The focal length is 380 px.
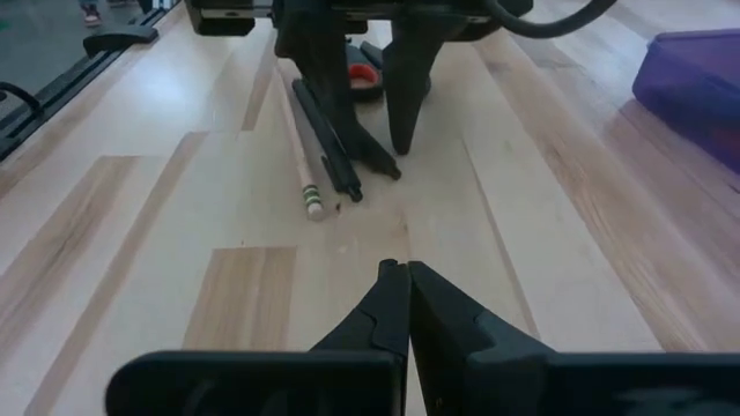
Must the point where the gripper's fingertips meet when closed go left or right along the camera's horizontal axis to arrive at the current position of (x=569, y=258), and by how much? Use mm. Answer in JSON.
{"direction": "right", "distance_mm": 79}

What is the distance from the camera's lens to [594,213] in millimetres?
189

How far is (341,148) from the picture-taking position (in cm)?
21.9

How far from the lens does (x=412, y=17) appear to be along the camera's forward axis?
0.660 ft

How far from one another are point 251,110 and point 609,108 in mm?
256

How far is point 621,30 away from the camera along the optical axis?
0.385 metres

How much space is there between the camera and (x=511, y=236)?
0.177 m

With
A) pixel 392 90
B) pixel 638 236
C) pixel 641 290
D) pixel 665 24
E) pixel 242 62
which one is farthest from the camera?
pixel 665 24

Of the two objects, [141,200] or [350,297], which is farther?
[141,200]

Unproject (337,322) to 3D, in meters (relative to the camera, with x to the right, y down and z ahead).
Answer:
(-0.013, 0.044, 0.144)

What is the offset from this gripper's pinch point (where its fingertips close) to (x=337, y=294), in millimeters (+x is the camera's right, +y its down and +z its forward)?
(-24, 16, 45)

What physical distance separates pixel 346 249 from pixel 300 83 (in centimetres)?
16.0

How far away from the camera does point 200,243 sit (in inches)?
6.81

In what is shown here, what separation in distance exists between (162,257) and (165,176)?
6.2cm

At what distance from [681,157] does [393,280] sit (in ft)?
0.757

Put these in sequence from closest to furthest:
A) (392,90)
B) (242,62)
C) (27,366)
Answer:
(27,366)
(392,90)
(242,62)

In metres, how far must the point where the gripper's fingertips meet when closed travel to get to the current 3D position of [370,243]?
0.066

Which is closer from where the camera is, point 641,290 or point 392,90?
point 641,290

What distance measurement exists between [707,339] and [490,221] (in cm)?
9.2

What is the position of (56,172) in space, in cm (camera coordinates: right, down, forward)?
(-17.8, -2.1, 21.1)

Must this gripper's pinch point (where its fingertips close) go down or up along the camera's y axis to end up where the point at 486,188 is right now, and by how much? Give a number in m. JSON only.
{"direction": "up", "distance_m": 0.030}

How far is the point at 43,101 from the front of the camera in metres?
0.268

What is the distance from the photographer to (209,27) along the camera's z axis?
0.168 m

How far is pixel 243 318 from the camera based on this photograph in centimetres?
14.5

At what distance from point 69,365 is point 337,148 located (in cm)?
15.2

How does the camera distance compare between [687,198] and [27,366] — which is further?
[687,198]

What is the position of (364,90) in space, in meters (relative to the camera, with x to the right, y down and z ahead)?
(-0.004, -0.085, 0.268)
